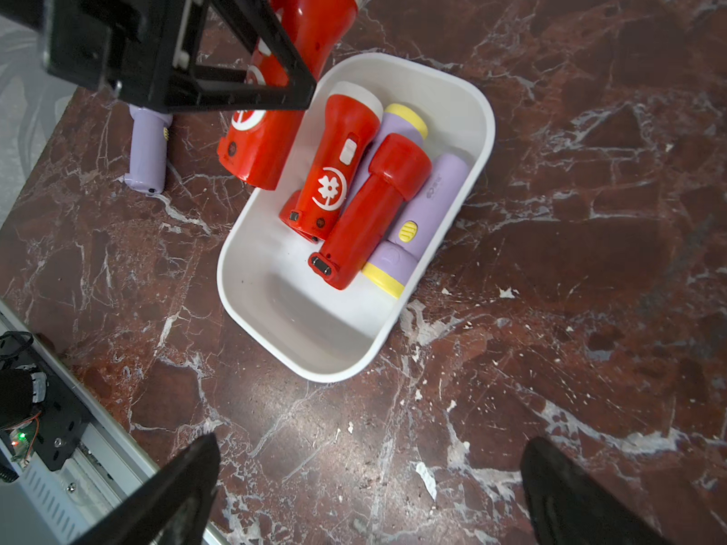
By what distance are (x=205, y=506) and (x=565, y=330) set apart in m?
0.258

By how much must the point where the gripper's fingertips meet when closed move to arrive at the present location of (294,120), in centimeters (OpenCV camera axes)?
(-4.3, -13.7, 9.2)

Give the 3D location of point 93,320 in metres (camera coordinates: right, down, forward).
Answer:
(-0.345, 0.058, 0.394)

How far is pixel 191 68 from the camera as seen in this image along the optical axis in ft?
0.411

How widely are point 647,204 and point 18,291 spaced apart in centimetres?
76.1

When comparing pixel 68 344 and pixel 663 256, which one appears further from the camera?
pixel 68 344

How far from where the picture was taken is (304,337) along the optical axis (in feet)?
0.954

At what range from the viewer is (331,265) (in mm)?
237

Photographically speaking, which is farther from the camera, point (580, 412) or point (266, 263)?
point (266, 263)

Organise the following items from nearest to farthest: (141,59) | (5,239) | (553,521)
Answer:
(553,521) < (141,59) < (5,239)

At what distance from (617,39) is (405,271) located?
274mm

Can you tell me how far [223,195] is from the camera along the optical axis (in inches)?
14.60

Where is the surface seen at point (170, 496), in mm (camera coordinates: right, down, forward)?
(-46, 50, 73)

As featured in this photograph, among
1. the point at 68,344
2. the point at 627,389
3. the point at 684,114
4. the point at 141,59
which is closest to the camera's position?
the point at 141,59

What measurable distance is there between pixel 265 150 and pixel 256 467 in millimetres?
271

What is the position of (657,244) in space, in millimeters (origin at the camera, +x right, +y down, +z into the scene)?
(228, -20, 235)

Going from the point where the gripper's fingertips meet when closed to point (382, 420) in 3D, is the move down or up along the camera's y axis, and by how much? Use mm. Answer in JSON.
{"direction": "down", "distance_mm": 71}

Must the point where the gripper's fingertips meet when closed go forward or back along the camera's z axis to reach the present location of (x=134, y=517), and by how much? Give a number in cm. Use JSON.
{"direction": "back", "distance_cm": 3.1}

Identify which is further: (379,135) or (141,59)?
(379,135)

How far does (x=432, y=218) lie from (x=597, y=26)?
23.2 centimetres

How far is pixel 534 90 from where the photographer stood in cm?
28.5

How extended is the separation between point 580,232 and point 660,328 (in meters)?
0.086

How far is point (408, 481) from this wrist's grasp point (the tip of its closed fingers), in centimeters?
19.8

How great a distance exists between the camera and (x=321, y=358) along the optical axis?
0.879 ft

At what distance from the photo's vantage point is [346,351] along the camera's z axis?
0.930 ft

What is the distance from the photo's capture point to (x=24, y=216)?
0.480m

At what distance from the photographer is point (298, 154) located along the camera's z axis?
289 mm
